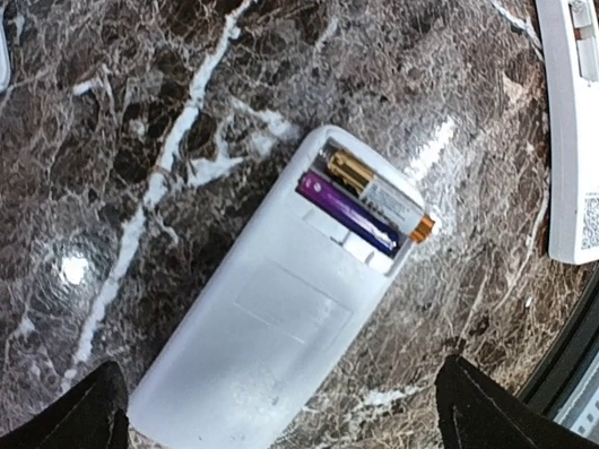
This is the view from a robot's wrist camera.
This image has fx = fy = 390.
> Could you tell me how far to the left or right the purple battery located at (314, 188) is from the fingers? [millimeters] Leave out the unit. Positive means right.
11
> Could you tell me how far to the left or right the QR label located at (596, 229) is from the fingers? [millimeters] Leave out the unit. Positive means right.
158
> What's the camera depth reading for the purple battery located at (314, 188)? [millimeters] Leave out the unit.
126
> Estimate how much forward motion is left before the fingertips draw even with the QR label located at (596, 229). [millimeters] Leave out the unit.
62
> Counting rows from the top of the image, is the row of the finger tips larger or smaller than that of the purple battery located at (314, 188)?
larger
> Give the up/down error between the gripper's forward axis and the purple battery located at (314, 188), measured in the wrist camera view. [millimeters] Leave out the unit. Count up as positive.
33
